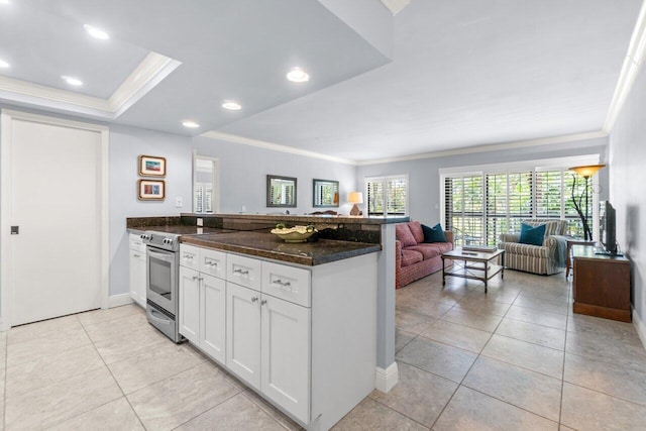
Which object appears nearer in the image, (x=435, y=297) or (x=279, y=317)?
(x=279, y=317)

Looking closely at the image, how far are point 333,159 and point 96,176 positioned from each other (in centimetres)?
538

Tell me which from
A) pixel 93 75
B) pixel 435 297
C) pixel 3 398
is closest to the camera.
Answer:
pixel 3 398

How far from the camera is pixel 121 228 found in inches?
139

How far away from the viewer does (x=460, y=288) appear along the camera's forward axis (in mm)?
4090

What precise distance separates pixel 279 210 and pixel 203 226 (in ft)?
9.33

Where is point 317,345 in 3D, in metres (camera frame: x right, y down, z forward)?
(-0.03, 0.64, 1.45)

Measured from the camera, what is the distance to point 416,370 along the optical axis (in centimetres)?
207

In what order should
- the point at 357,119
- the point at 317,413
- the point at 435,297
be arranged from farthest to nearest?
the point at 357,119, the point at 435,297, the point at 317,413

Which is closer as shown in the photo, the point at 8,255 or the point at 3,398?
the point at 3,398

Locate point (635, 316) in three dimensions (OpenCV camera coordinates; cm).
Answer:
(298, 96, 282)

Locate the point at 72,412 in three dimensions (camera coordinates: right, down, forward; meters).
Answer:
(-1.44, 1.13, 1.69)

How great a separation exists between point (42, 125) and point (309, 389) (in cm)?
372

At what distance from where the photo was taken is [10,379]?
6.58 ft

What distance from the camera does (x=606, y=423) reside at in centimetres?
155

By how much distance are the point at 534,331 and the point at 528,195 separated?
14.1 ft

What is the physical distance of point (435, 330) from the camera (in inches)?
107

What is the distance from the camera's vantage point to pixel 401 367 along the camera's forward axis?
2.10 metres

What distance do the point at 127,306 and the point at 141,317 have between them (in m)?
0.55

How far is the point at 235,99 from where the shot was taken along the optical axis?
273cm

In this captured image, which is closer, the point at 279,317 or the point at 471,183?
the point at 279,317

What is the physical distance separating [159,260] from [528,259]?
5.37 m

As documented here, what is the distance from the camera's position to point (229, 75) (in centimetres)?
223
